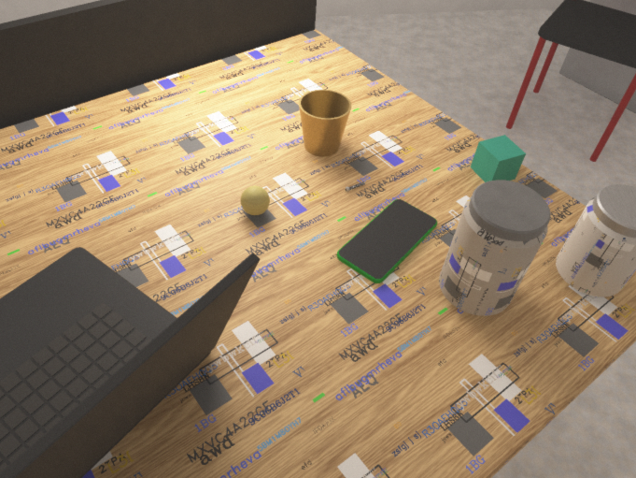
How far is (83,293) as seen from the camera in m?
0.627

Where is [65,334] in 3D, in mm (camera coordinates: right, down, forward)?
(-274, 104, 587)

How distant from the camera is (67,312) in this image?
607mm

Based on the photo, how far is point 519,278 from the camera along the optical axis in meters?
0.611

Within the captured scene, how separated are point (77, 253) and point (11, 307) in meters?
0.097

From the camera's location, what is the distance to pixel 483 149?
81.0cm

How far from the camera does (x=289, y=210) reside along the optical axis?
760 millimetres

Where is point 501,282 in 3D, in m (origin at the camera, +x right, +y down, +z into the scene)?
(0.202, 0.048, 0.604)

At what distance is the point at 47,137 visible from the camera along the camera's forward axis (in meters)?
0.835

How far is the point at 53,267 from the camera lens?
0.650 meters

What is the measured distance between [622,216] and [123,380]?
1.789ft

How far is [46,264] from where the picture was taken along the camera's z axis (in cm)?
66.7

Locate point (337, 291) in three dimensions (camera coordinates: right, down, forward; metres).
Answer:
(0.024, 0.064, 0.668)

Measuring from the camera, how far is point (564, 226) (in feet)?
2.533

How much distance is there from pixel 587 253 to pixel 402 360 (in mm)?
257

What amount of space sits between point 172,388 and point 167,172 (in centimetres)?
35.3

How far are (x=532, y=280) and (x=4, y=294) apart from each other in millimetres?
646
